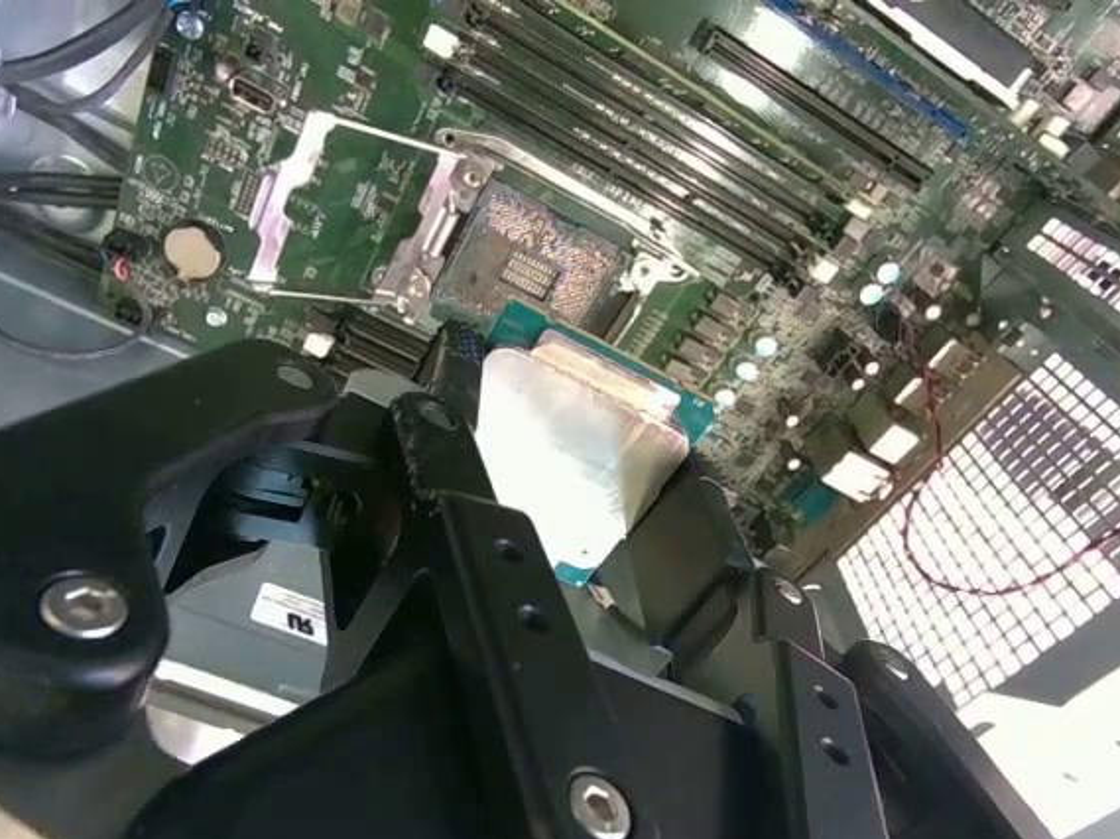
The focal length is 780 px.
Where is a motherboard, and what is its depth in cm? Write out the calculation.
Position in the image: (762, 195)
Opposite edges: (107, 285), (985, 285)
Span in the image = 985 - 107 = 878 px
Actual span ≈ 33.2 cm
Distance = focal length · actual span / span in the image = 780 · 33.2 / 878 = 29.5 cm
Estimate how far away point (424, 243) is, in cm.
27.9
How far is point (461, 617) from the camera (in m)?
0.08
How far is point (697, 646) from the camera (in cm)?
12.3
